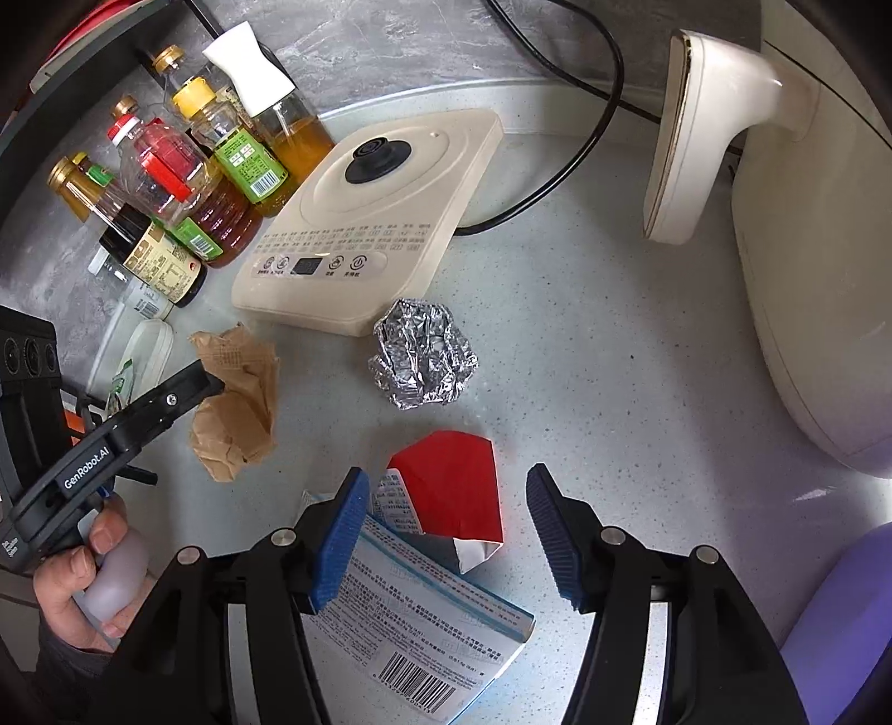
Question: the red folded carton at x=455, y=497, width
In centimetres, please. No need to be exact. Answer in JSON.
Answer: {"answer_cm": 5}

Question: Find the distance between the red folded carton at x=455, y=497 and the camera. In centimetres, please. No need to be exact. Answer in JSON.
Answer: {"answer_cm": 12}

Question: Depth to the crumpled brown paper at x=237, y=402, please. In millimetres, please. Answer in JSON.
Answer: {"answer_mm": 130}

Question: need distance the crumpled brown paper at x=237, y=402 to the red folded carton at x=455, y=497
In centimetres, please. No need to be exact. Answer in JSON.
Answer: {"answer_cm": 10}

